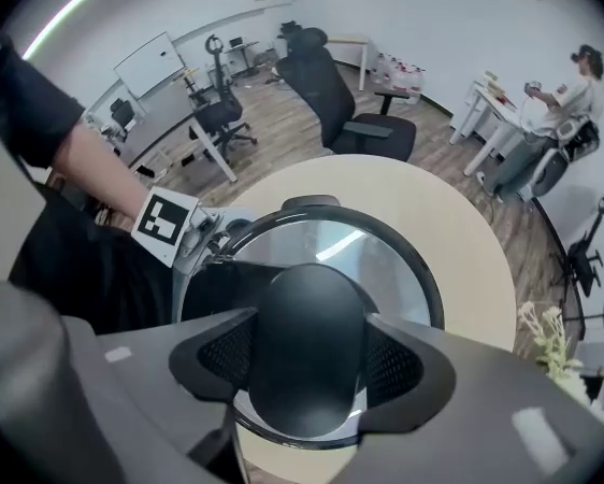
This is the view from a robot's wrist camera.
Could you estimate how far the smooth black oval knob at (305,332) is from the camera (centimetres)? Roughly 10 centimetres.
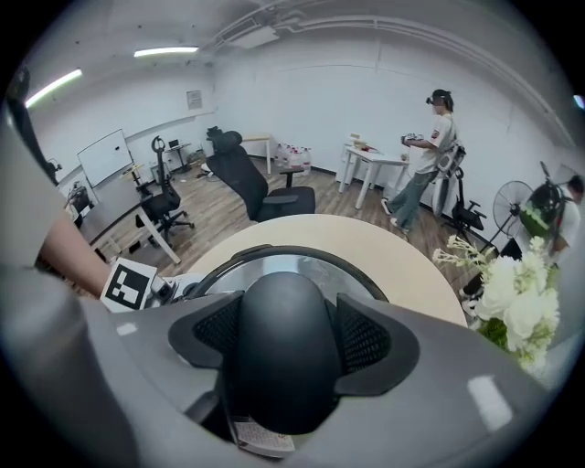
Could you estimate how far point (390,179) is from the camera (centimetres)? Roughly 219 centimetres.
